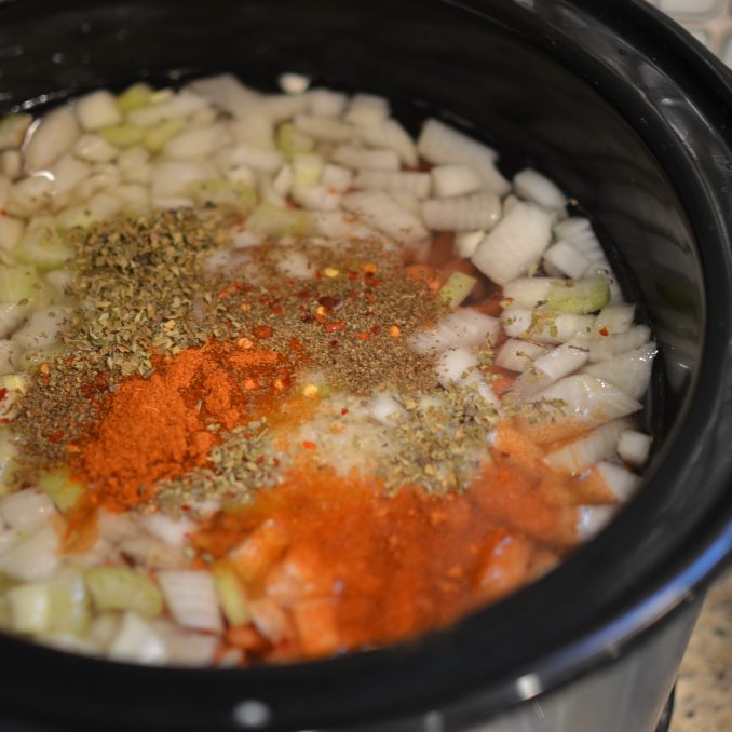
<question>distance the food in pot seen at x=222, y=380 and the orange powder spread seen at x=385, y=552
Tell me briefly.</question>
<answer>Roughly 0.071 meters.</answer>
